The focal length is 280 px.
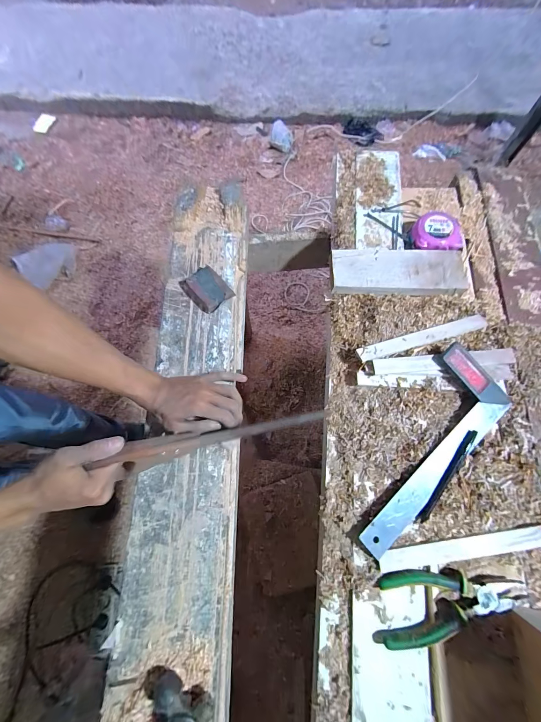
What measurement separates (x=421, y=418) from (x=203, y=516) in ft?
1.138

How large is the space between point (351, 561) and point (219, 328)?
391 mm

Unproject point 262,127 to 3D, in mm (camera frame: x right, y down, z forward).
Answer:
(-47, -1346, 1603)

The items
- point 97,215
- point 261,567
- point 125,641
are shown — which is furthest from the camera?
point 97,215

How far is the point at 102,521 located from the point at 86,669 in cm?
35.6

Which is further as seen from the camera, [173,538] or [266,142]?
[266,142]

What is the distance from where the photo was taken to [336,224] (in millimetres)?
557

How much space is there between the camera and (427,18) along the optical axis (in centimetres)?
163.4

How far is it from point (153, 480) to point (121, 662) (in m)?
0.199

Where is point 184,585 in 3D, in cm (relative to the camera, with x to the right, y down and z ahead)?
(-11.1, 28.8, 35.6)

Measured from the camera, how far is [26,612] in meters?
0.774

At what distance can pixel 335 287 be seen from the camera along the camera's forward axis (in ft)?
1.552

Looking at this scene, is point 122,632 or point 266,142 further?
point 266,142

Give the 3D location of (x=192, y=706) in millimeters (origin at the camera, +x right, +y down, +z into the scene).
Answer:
(-84, 368, 296)

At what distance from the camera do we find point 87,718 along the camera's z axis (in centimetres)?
71.9

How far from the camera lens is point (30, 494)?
0.293m

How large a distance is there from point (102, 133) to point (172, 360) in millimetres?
1926

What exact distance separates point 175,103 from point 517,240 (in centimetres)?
191.4

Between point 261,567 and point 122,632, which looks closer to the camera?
point 122,632

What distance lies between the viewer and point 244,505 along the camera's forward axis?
0.732m

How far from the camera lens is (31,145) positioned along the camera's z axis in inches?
62.55

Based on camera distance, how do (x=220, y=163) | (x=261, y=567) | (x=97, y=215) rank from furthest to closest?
(x=220, y=163), (x=97, y=215), (x=261, y=567)

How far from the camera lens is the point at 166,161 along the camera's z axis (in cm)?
154.2
